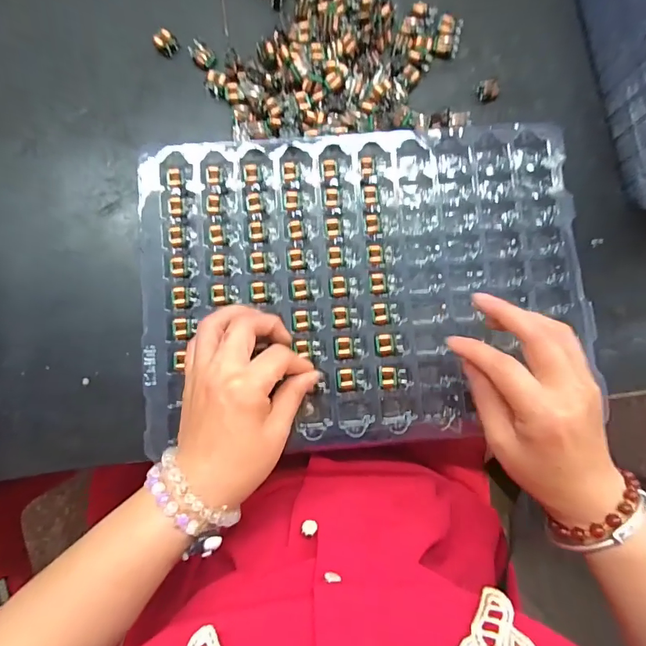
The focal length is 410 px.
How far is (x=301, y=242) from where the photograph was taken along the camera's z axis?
1.043ft

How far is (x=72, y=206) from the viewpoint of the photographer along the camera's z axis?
32.7 centimetres

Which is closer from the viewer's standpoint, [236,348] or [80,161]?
[236,348]

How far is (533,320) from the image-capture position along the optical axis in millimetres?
247

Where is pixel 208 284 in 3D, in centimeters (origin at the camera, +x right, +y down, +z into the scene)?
(-8.7, -2.9, 30.8)

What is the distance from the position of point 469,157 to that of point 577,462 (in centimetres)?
23.1

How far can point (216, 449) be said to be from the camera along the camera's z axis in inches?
9.42

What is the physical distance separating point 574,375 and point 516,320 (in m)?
0.04

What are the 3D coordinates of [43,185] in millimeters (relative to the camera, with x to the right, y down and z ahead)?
(-227, -111, 329)

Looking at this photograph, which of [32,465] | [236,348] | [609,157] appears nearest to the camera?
[236,348]

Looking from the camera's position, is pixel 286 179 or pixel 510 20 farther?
pixel 510 20

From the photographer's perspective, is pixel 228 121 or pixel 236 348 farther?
pixel 228 121

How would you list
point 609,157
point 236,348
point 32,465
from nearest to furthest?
point 236,348, point 32,465, point 609,157

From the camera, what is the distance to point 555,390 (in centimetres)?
23.2

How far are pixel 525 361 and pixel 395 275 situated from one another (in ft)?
0.37

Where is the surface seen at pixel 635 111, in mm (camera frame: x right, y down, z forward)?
(241, -162, 312)

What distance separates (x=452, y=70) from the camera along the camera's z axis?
343mm

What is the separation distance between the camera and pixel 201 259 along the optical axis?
0.31 metres

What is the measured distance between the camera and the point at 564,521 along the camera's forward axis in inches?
10.16

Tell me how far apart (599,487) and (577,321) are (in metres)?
0.12

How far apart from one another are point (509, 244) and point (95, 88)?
1.189ft

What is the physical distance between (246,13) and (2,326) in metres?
0.33

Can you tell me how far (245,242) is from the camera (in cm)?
31.4
